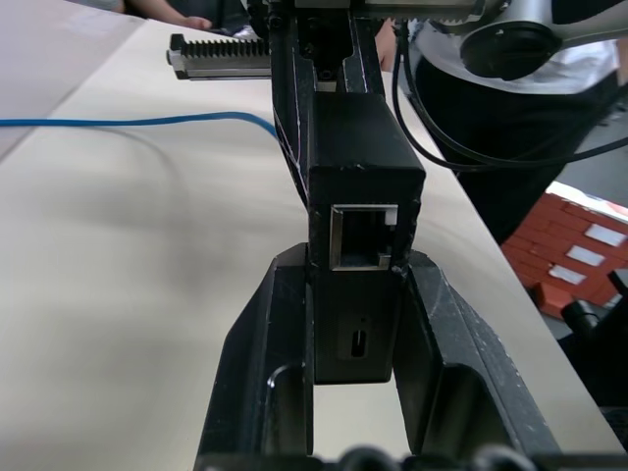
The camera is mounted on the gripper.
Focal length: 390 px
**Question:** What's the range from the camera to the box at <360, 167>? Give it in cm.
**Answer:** Depth: 6.8 cm.

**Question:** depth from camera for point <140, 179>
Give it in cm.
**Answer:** That's 29.1 cm.

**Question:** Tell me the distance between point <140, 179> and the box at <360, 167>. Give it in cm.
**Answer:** About 26.5 cm, straight-line.

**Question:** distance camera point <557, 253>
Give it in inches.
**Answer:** About 49.3 in from the camera.

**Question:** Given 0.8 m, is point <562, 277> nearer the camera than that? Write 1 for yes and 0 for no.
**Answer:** 0

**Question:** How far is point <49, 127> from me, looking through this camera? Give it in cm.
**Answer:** 31.5 cm from the camera.

